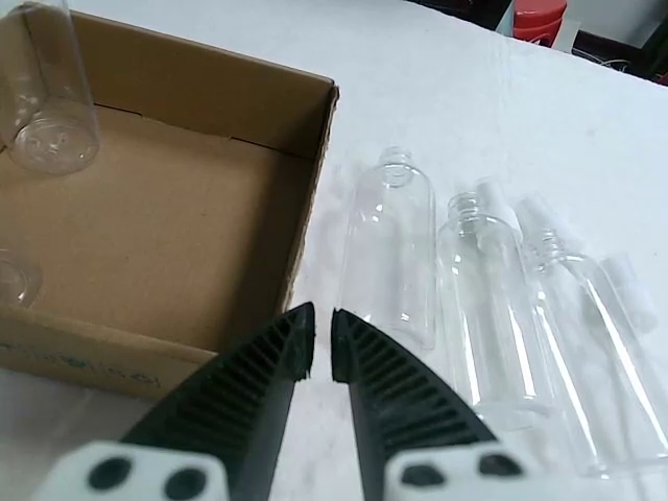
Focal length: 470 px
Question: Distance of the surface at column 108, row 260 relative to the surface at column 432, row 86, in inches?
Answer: 9.5 in

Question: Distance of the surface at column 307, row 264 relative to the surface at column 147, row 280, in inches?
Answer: 2.9 in

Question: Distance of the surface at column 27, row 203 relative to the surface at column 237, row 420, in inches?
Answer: 7.3 in

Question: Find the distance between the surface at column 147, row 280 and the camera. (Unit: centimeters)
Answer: 20.7 cm

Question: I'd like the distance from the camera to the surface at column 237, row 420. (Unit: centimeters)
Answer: 8.9 cm

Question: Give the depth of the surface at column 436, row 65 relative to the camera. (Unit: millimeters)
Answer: 348 mm

